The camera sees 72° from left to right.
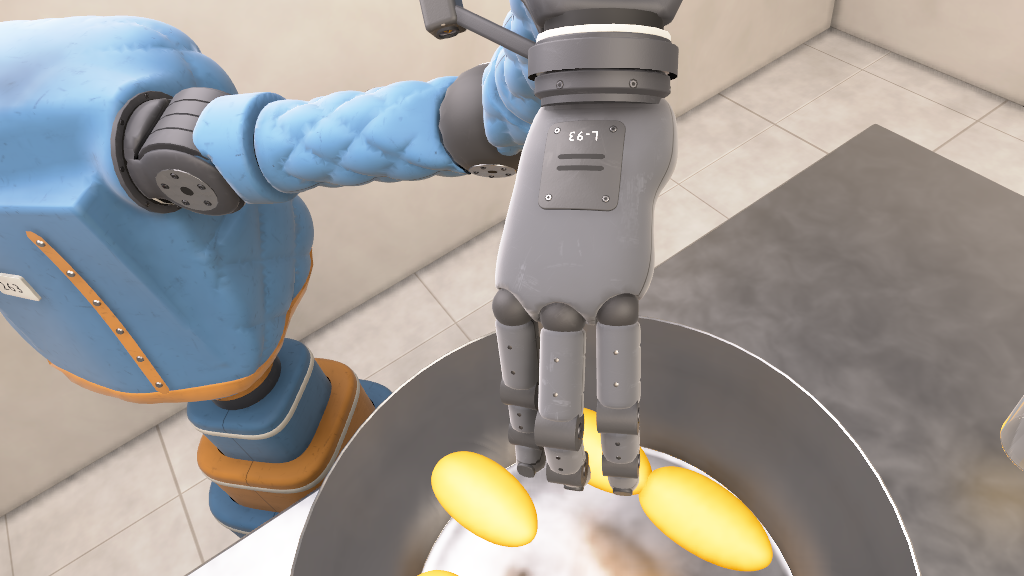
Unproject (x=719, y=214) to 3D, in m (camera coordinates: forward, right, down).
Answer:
(2.256, 0.669, -0.237)

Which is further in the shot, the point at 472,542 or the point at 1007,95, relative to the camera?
the point at 1007,95

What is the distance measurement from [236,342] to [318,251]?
1187 millimetres

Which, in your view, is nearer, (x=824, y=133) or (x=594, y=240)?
(x=594, y=240)

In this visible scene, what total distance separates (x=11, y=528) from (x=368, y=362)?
1068 mm

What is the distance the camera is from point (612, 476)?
31.1 cm

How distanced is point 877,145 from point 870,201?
0.136m

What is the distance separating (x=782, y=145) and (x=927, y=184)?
1.416 meters

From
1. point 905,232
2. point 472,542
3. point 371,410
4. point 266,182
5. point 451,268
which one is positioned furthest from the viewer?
point 451,268

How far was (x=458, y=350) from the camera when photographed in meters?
0.768

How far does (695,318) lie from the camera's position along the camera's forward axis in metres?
0.984

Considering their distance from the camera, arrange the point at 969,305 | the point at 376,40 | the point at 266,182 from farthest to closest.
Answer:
the point at 376,40
the point at 969,305
the point at 266,182

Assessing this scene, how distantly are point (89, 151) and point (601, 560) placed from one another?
0.689 metres

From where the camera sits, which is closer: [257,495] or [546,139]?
[546,139]

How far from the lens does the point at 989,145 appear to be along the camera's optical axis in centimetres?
225.0

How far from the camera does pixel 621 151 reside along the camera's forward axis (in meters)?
0.289

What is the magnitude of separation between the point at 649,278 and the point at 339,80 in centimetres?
164.5

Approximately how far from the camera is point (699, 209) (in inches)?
89.99

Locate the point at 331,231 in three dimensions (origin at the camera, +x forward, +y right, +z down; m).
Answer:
(2.027, -0.523, -0.164)

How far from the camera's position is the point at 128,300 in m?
0.825

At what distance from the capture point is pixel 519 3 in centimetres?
36.7

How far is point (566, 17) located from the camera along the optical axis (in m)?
0.289

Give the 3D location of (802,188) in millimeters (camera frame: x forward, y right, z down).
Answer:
(1111, 461, -158)
